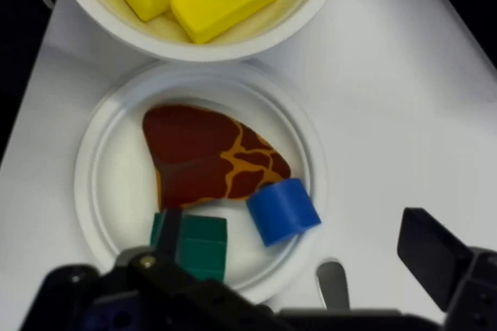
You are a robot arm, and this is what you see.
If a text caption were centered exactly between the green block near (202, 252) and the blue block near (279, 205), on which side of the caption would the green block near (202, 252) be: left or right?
left

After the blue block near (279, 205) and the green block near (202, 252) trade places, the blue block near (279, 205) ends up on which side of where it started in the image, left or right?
left

